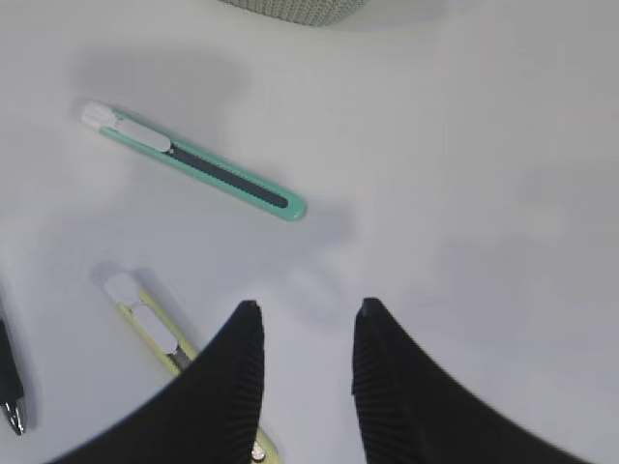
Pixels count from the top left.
As viewed from the wrist camera, by how much is the yellow utility knife above or below the gripper's line in centimeters? Format: JSON Count down as positive.
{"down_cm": 7.3}

Estimate how far the yellow utility knife sits to the left or right of the gripper tips. (Unit: centimeters) Format: JSON Count left as positive.
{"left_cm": 7.5}

What forward advance puts the fingertips level with the yellow utility knife in centimeters? Format: JSON
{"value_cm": 9.3}

